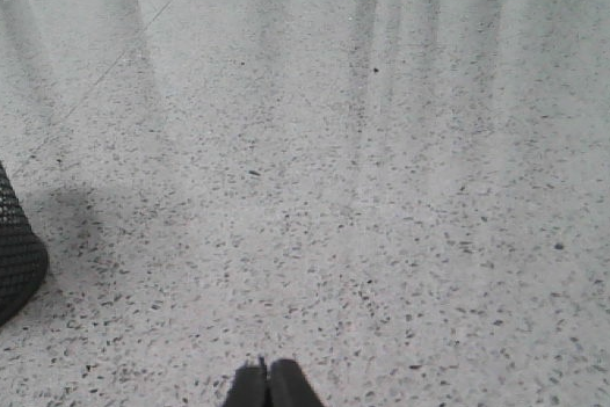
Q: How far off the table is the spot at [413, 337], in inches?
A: about 0.0 inches
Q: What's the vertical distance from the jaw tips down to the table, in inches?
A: about 1.3 inches
